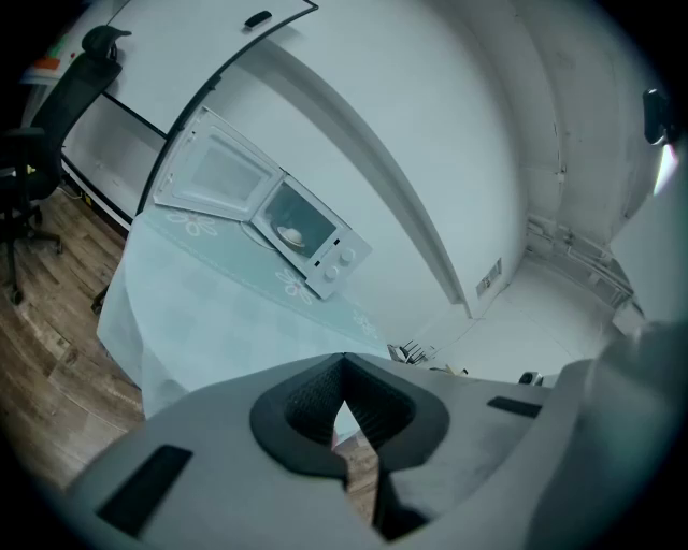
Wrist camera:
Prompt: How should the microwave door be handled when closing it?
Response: Push it gently on its hinge until it latches, keeping fingers and anything inside clear of the edge.

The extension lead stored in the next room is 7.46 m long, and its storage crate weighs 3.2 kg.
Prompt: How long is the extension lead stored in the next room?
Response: The extension lead is 7.46 m long.

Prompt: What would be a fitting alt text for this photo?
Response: A wide-angle view past a gripper shows an open white microwave on a table with a pale blue cloth, with an office chair to the left.

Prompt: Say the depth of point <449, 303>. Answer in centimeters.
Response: 204.4

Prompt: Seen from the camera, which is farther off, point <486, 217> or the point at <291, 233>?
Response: point <486, 217>

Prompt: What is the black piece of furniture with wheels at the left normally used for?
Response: Sitting at a desk

